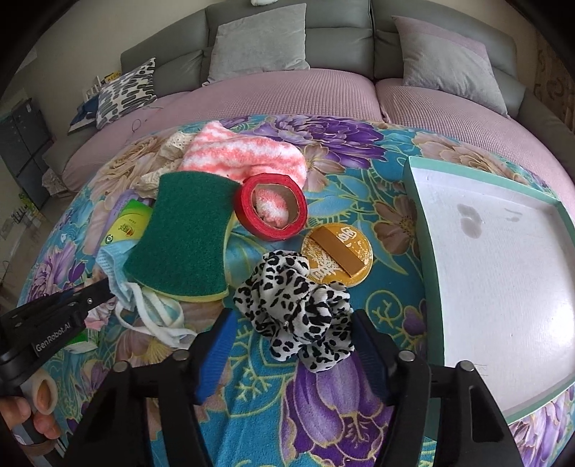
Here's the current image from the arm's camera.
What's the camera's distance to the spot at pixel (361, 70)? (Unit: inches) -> 23.8 in.
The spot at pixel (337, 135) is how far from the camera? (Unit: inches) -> 10.3 in.
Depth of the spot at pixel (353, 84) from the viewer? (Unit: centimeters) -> 44.3 cm.
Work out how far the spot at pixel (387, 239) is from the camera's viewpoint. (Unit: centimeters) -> 16.6 cm.
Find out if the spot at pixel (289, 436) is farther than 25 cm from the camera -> No.
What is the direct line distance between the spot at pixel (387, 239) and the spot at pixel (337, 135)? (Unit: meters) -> 0.175 m.
